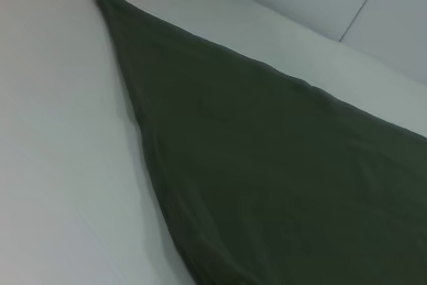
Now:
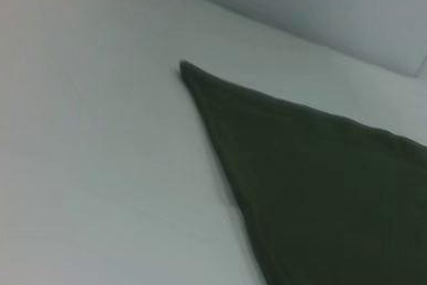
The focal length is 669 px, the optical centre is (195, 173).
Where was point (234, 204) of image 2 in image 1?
[134, 121]
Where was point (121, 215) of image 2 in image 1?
[5, 112]
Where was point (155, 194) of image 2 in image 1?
[48, 99]
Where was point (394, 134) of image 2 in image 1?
[310, 85]
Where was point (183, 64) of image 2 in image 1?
out of view
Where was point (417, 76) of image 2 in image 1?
[342, 41]
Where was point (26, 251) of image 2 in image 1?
out of view
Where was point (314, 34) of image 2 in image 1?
out of view
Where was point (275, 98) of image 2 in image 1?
[194, 35]
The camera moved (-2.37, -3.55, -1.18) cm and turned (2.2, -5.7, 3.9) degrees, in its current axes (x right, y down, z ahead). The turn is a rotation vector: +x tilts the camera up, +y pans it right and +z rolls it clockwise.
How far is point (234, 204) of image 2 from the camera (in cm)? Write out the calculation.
Match in image 1: (134, 121)
Lens distortion: small
With the camera's turn undone = (134, 121) rotated by (-2.2, 5.7, -3.9) degrees = (198, 149)
Parallax in y = 149 - 204 = -55 px
Pixels from centre = 149 - 173 = -24 px
Depth = (focal length · move down - pixels from centre · move ahead) / parallax = (669 · (-3.55) - (-24) · (-1.18)) / (-55) = (-2374.95 - 28.32) / (-55) = -2403.27 / (-55) = 43.7 cm
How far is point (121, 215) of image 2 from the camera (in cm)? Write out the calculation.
Match in image 1: (5, 112)
Lens distortion: small
With the camera's turn undone = (5, 112) rotated by (-2.2, 5.7, -3.9) degrees = (73, 149)
Parallax in y = 149 - 215 = -66 px
Pixels from centre = 149 - 173 = -24 px
Depth = (focal length · move down - pixels from centre · move ahead) / parallax = (669 · (-3.55) - (-24) · (-1.18)) / (-66) = (-2374.95 - 28.32) / (-66) = -2403.27 / (-66) = 36.4 cm
